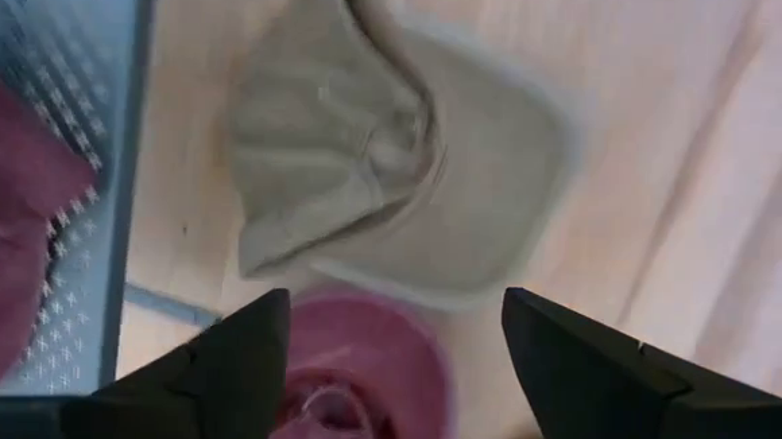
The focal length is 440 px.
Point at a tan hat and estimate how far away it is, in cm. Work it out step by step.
Pixel: (402, 147)
Endpoints: (231, 116), (569, 172)
Size in the image = √((569 - 231)² + (172 - 116)²) = 343 px
True size ≈ 23.6 cm
Depth = focal length × true size / size in the image = 440 × 23.6 / 343 = 30.3 cm
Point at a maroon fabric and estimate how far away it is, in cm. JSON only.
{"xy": [2, 174], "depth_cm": 16.2}
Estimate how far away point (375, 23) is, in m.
0.287
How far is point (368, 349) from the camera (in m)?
0.287
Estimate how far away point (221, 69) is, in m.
0.318
